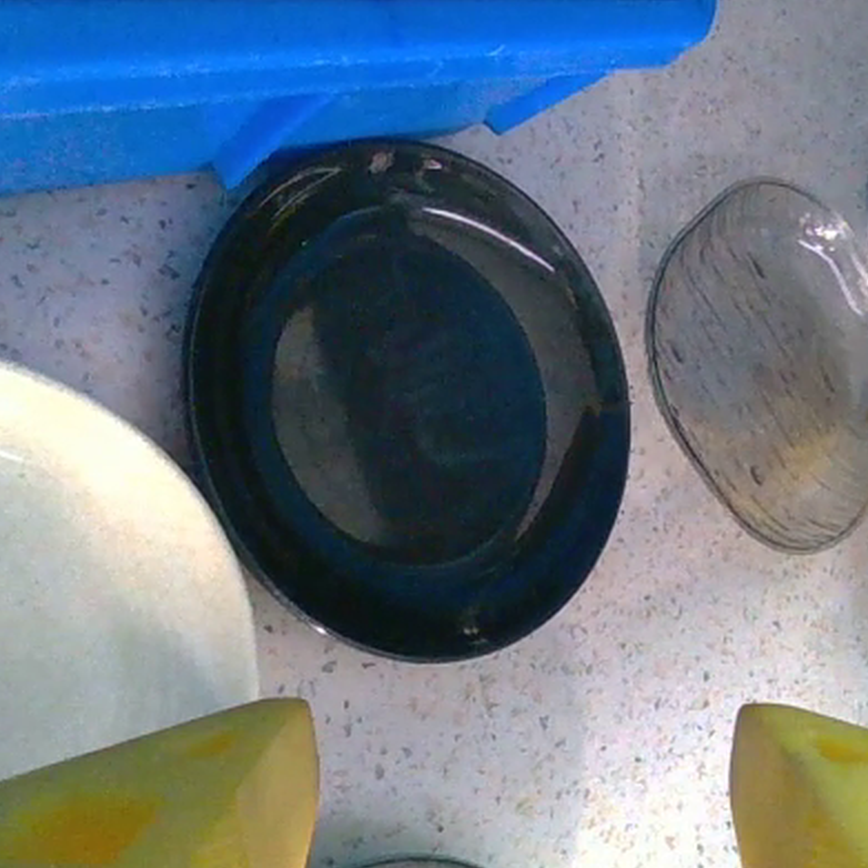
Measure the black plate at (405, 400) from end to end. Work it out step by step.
Real span ≈ 14.6 cm
Endpoints: (407, 140), (407, 658)
Span in the image = 658 − 140 = 518 px
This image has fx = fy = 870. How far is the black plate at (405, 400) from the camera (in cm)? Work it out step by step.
Distance = focal length × real span / span in the image = 870 × 14.6 / 518 = 24.5 cm
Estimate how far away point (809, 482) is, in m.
0.392
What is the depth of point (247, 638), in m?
0.206
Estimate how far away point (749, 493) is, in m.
0.364
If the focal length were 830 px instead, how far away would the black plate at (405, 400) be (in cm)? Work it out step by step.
Distance = focal length × real span / span in the image = 830 × 14.6 / 518 = 23.4 cm
